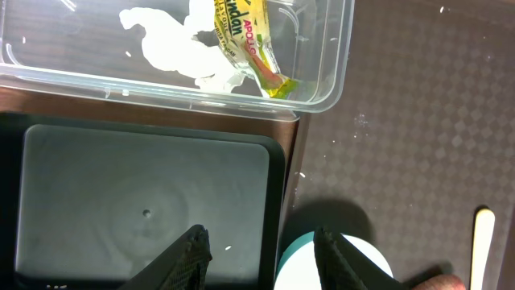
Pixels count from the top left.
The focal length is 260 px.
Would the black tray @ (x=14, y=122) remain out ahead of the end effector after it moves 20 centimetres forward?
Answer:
no
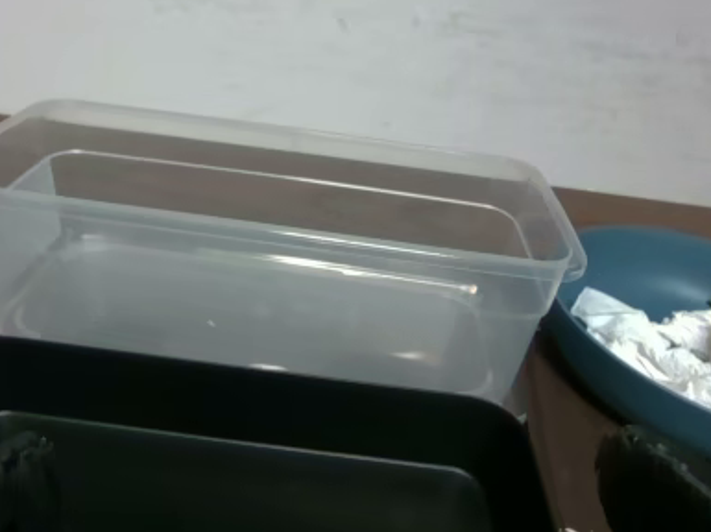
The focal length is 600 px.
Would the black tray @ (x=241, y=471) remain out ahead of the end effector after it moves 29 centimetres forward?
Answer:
no
